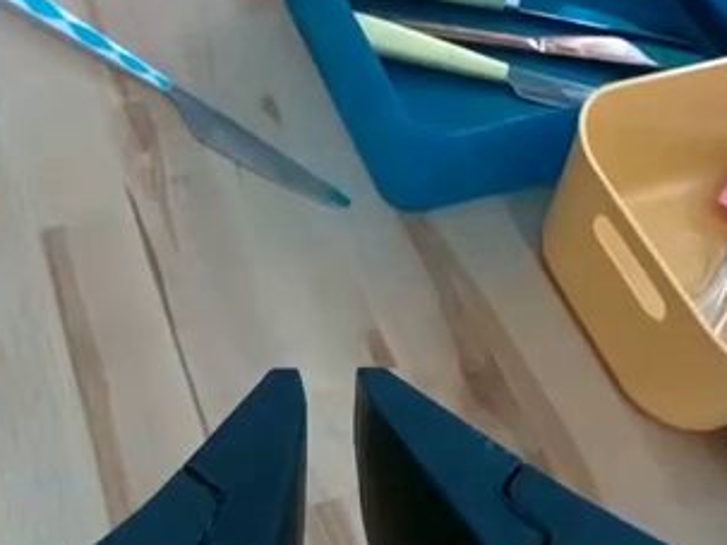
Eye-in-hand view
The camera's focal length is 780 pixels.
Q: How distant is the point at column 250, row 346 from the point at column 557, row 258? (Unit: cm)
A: 14.3 cm.
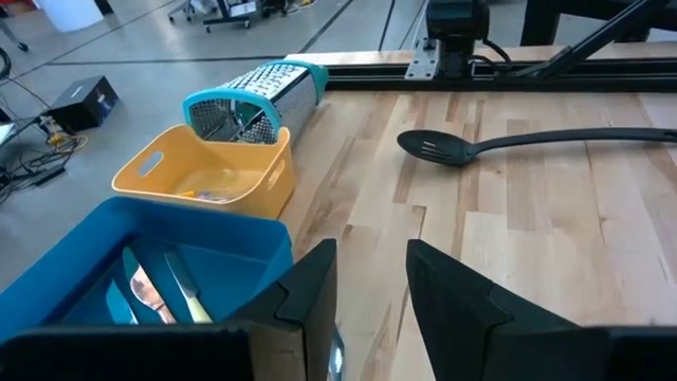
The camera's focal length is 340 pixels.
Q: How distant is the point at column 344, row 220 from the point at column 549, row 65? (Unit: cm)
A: 40.1 cm.
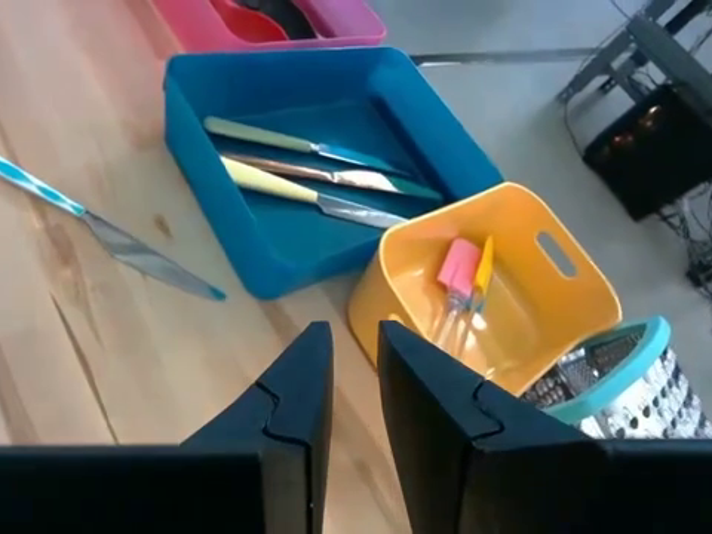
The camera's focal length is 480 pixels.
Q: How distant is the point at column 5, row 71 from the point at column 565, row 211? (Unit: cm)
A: 230.1 cm.
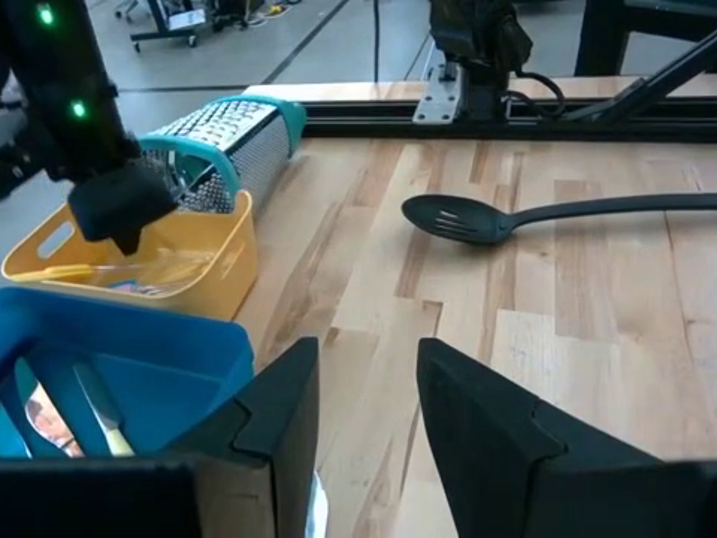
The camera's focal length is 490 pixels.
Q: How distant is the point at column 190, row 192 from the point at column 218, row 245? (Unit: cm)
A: 6.6 cm.
